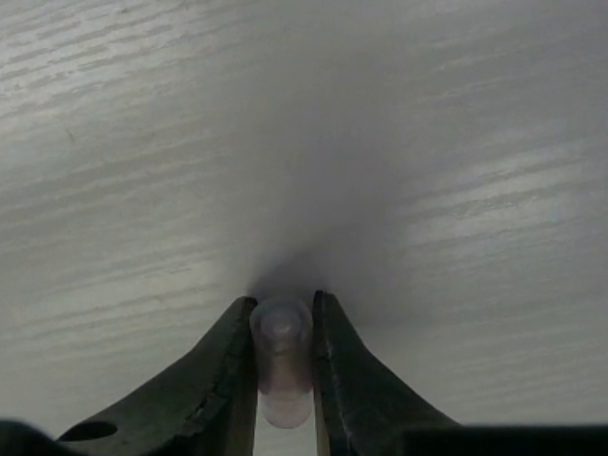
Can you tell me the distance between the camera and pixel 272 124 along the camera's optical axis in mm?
132

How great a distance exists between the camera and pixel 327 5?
123 mm

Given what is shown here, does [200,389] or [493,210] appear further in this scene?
[493,210]

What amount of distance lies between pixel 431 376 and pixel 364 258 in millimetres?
36

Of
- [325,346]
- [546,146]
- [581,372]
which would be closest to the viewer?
[325,346]

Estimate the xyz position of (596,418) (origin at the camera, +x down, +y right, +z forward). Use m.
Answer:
(0.048, 0.073, 0.157)

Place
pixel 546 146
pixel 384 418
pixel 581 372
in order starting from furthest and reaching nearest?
1. pixel 581 372
2. pixel 546 146
3. pixel 384 418

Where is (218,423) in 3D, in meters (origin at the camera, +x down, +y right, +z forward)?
(0.024, -0.011, 0.079)

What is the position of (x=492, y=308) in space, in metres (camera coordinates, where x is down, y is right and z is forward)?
(0.019, 0.044, 0.146)

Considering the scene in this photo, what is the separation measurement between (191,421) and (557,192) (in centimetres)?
9.5

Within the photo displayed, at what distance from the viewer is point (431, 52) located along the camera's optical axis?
0.126 metres

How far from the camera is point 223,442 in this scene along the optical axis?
0.262 ft

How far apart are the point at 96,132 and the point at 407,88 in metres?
0.066

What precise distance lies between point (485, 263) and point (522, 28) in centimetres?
5.1

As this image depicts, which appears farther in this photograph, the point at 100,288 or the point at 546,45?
the point at 100,288

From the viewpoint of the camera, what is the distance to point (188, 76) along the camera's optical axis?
0.424ft

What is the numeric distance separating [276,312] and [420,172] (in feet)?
0.141

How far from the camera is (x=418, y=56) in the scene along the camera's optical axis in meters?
0.126

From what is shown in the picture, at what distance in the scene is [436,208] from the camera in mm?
138

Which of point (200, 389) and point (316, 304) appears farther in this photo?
point (316, 304)

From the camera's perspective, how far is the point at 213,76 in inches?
5.08

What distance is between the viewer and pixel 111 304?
150mm

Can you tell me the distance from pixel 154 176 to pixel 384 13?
0.059 m
